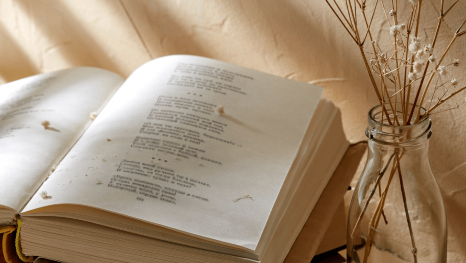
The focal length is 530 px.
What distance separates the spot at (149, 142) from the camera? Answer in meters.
0.40 m

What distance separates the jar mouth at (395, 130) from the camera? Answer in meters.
0.31 m

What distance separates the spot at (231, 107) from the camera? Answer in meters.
0.44 m

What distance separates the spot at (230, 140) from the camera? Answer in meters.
0.41 m

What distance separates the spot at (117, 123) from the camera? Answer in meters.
0.43 m

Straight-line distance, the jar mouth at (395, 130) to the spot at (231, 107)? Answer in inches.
6 in

